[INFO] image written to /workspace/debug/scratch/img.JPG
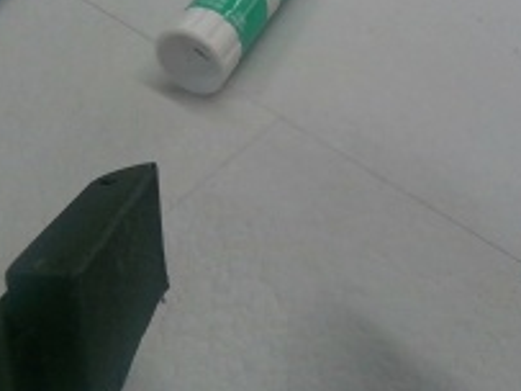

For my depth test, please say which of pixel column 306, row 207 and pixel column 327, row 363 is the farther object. Pixel column 306, row 207.
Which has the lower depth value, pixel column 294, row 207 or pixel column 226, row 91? Pixel column 294, row 207.
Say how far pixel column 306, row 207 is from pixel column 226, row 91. 55 mm.
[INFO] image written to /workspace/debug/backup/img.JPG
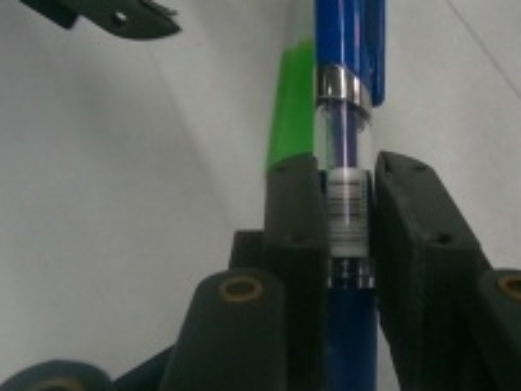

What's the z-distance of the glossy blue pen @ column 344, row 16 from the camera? 93 mm.
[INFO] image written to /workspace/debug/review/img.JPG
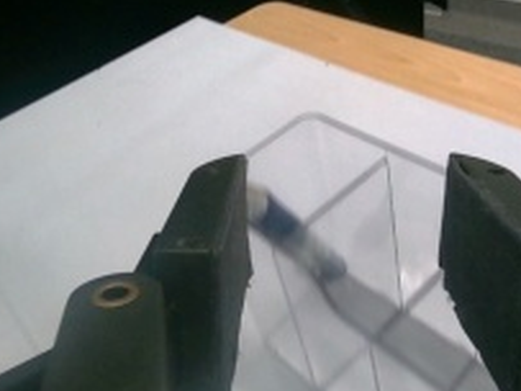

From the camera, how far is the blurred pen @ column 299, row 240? 191 mm.
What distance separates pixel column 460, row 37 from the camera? 1715 mm.
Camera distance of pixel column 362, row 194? 209 mm.
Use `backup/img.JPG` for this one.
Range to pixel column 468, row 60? 161 mm.
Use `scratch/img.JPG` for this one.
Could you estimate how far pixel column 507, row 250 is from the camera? 151 mm.
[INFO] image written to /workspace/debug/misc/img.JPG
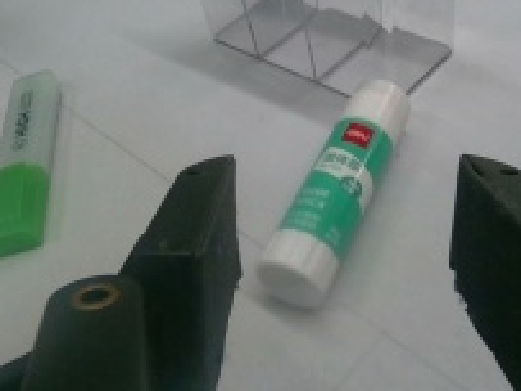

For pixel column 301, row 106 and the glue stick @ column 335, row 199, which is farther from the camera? Pixel column 301, row 106.
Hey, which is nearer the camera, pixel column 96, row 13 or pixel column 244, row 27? Pixel column 244, row 27.
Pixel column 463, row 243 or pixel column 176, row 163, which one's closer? Pixel column 463, row 243.
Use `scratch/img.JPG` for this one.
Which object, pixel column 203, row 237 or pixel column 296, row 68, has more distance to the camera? Pixel column 296, row 68.
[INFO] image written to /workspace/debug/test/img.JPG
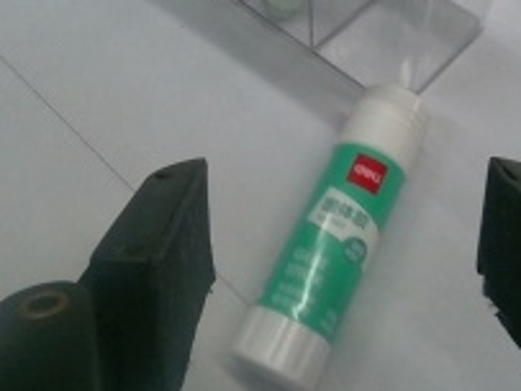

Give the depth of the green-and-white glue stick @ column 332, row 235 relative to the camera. 157 mm.
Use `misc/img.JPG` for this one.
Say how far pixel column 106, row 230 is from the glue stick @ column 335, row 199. 103 mm.
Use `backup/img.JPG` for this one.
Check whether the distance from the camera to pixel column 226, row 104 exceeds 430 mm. No.
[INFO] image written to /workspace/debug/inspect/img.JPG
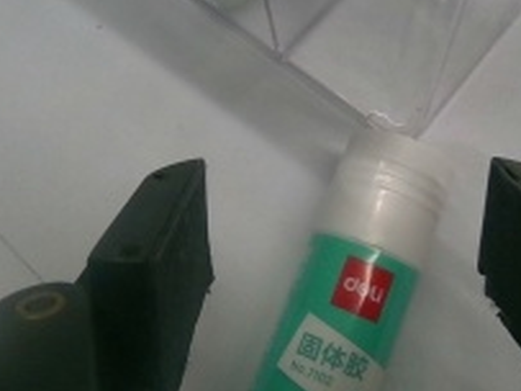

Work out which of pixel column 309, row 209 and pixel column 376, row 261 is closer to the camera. Pixel column 376, row 261.
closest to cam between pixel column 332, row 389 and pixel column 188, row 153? Pixel column 332, row 389.
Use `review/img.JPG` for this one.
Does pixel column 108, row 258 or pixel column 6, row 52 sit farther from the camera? Pixel column 6, row 52.
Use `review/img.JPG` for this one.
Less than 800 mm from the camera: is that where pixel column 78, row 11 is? No.
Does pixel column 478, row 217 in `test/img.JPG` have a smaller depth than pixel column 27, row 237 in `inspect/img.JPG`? No.
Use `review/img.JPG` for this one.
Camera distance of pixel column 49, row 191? 416 mm.
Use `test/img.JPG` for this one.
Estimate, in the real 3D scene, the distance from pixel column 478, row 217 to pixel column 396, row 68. 57 mm.
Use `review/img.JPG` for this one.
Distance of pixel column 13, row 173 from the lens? 444 mm.
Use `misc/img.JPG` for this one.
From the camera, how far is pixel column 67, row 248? 238 mm.
